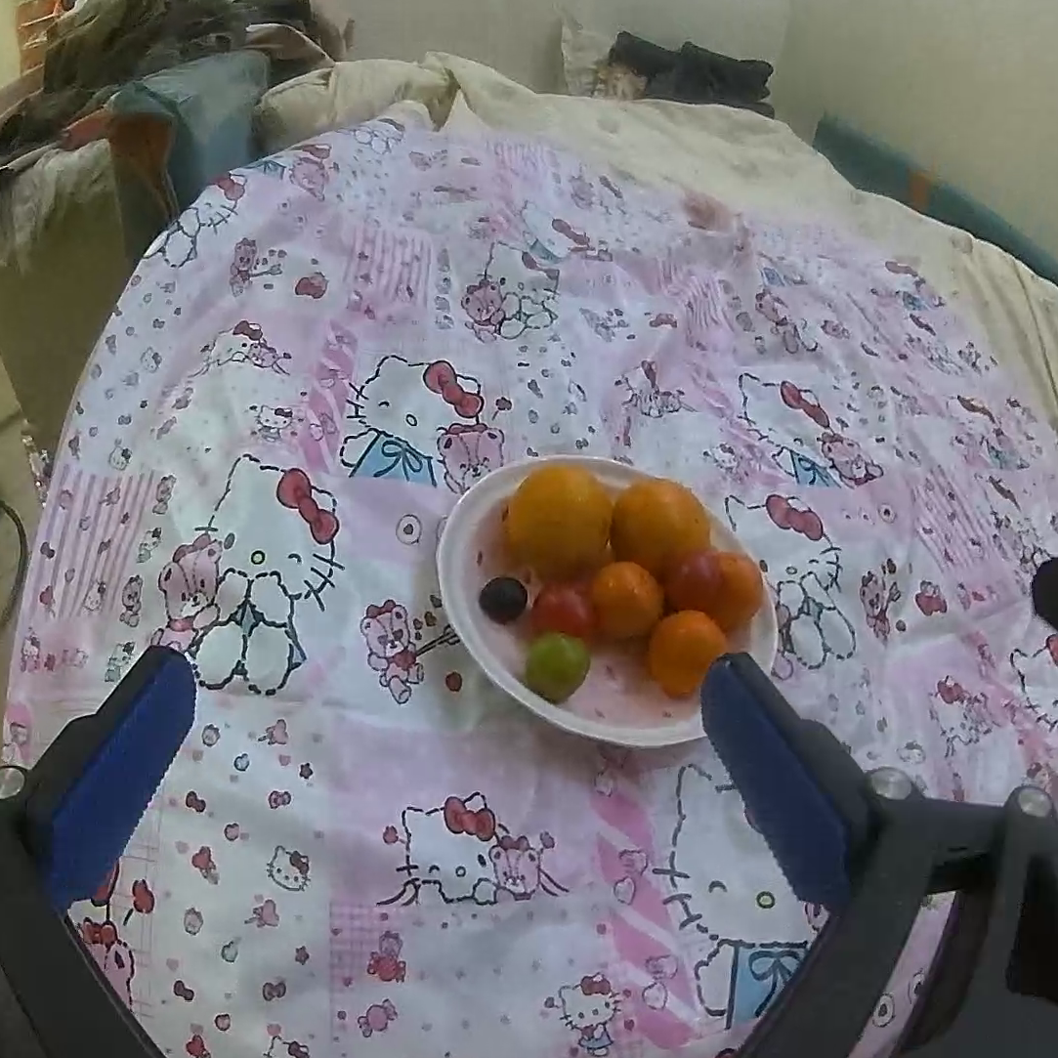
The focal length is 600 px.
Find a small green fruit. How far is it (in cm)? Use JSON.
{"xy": [558, 664], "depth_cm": 26.4}
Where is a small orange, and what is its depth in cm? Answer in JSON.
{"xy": [685, 653], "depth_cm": 27.4}
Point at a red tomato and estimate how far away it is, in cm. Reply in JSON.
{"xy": [563, 609], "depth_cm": 29.5}
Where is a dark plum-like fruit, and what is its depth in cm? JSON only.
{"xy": [502, 599], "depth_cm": 30.6}
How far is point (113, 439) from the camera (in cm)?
36.2
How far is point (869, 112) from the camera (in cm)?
107.0
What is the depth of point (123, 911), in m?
0.167
